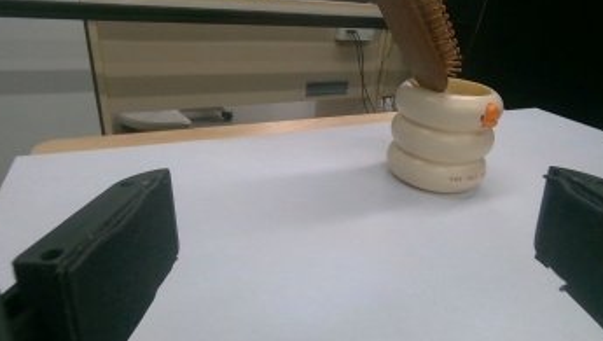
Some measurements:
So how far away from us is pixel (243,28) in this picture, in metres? 1.442 metres
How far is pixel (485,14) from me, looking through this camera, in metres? 1.372 metres
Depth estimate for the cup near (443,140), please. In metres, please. 0.347 metres
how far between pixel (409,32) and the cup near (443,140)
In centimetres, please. 10.4 centimetres
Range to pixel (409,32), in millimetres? 312 millimetres
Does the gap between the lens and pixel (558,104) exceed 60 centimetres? yes
